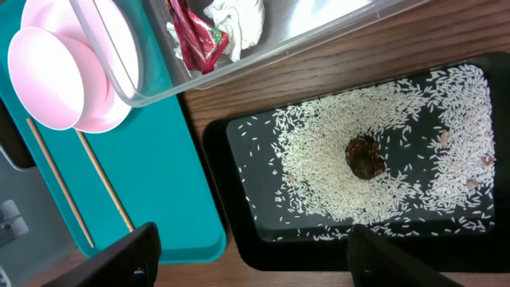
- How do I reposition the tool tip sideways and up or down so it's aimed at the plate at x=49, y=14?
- left 26.1 cm and up 8.4 cm
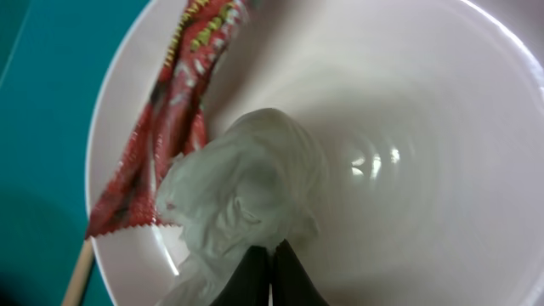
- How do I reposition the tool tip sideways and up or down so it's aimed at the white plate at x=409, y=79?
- right 5.4 cm and up 5.3 cm
